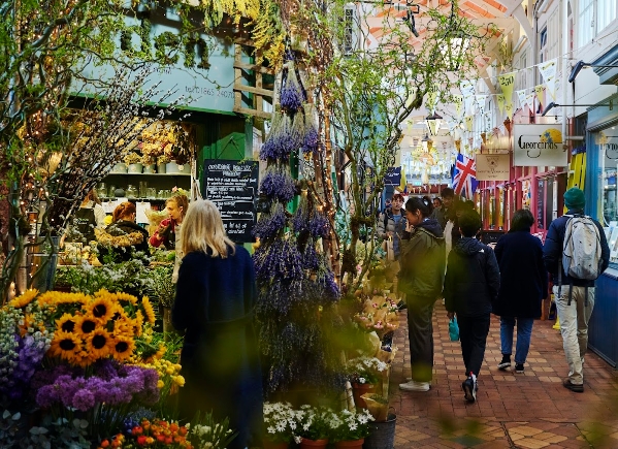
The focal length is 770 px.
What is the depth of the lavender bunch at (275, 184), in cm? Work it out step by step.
Opposite edges: (259, 189), (295, 188)
Actual span ≈ 25.2 cm
Span in pixels = sqrt((295 - 259)^2 + (189 - 188)^2) = 36 px
Depth = focal length * actual span / span in pixels = 770 * 25.2 / 36 = 539.0 cm
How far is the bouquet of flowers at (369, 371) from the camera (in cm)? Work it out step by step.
Opposite edges: (346, 368), (386, 368)
Actual span ≈ 31.8 cm
Span in pixels = 386 - 346 = 40 px
Depth = focal length * actual span / span in pixels = 770 * 31.8 / 40 = 612.1 cm
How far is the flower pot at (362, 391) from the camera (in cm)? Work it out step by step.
Opposite edges: (365, 383), (365, 408)
Actual span ≈ 19.6 cm
Span in pixels = 408 - 383 = 25 px
Depth = focal length * actual span / span in pixels = 770 * 19.6 / 25 = 603.7 cm
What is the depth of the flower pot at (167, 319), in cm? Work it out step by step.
Opposite edges: (167, 307), (168, 332)
Actual span ≈ 22.3 cm
Span in pixels = sqrt((168 - 167)^2 + (332 - 307)^2) = 25 px
Depth = focal length * actual span / span in pixels = 770 * 22.3 / 25 = 686.8 cm
